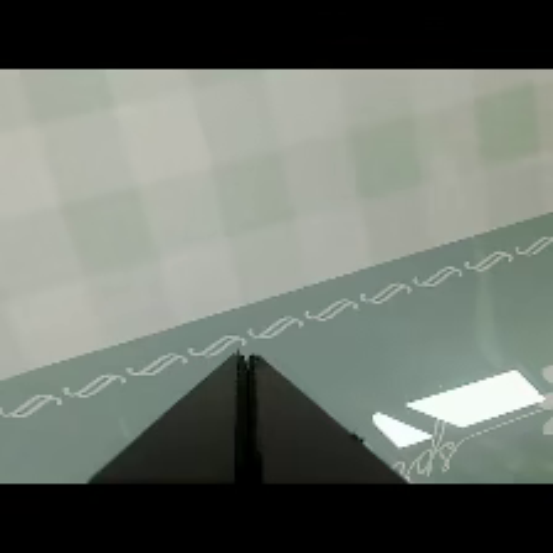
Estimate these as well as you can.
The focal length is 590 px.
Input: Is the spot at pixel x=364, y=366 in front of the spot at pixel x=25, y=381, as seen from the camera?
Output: nope
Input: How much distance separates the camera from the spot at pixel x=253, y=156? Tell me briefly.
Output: 12.5 in, roughly.
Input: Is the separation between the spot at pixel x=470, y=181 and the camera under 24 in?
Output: yep
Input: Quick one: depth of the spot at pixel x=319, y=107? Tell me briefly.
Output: Approximately 12.6 in.
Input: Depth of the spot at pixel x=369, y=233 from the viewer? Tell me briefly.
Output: It's about 13.5 in away.
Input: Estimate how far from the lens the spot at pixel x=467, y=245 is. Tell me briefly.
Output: 14.3 in or so.
